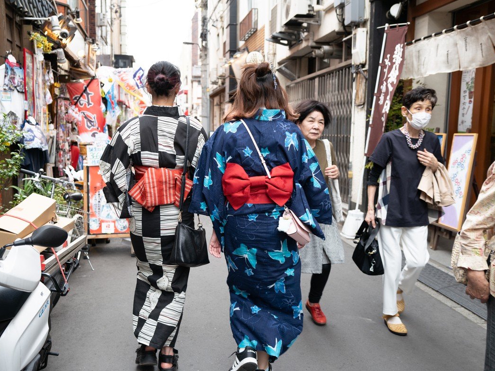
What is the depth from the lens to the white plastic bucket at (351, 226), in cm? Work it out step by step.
Opposite edges: (358, 209), (347, 238)
Physical span across the line of sight ~ 38.2 cm
Apparent span = sqrt((358 - 347)**2 + (238 - 209)**2) = 31 px
Focal length ~ 460 px
Depth = focal length * physical span / apparent span = 460 * 38.2 / 31 = 566.8 cm
